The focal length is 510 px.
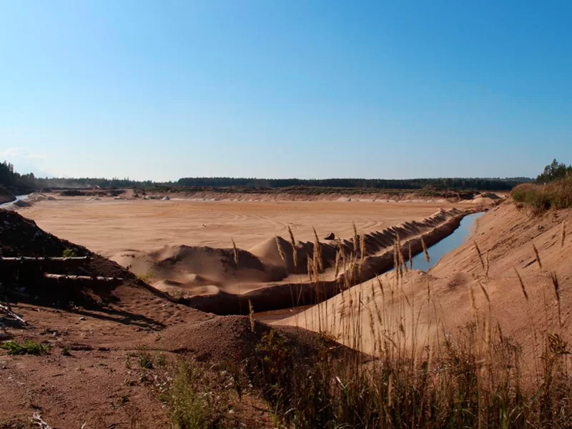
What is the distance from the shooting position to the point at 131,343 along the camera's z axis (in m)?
7.42

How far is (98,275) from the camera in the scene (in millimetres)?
12398

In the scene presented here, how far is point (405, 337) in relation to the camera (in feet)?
14.2

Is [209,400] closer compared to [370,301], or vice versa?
[209,400]

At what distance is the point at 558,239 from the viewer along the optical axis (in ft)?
41.7

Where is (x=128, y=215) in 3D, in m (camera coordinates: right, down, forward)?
(-16.06, 0.11, 51.56)

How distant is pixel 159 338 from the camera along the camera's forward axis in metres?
7.14

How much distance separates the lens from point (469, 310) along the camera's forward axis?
8.95 m

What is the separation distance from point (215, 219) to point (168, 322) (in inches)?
1434

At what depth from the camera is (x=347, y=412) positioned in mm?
3957

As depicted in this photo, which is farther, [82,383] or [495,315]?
[495,315]

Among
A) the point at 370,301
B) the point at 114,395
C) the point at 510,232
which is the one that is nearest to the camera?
the point at 114,395

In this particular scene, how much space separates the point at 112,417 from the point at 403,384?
245cm

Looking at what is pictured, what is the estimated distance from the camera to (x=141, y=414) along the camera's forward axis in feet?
14.3

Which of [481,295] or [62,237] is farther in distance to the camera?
[62,237]

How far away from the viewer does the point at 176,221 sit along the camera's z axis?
44.9m

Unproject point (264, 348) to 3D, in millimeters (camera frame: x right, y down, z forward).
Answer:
(-224, 1377, 5199)

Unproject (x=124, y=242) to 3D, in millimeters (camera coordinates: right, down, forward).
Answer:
(-9111, 1596, 28609)

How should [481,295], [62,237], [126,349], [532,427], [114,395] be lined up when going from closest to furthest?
[532,427], [114,395], [126,349], [481,295], [62,237]

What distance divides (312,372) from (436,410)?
43.9 inches

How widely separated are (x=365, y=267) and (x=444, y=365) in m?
18.1

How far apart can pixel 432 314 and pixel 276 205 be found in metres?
61.9

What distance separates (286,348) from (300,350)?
53cm
